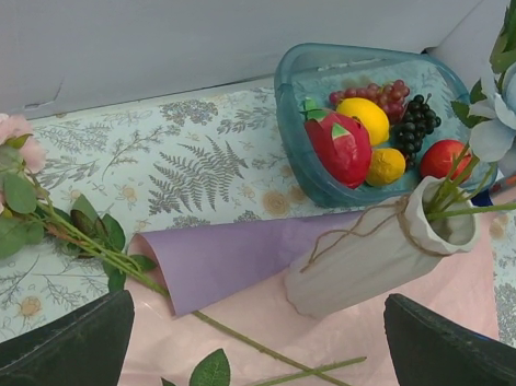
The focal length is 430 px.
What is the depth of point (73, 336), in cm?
10.3
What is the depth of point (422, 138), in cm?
70.6
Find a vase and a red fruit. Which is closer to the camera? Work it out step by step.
Vase: pixel (358, 261), depth: about 41.5 cm
Red fruit: pixel (339, 138), depth: about 54.6 cm
Depths: 41.5 < 54.6
Closer to the camera: vase
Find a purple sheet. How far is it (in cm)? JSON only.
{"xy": [211, 261], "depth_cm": 49.1}
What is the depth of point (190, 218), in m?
0.529
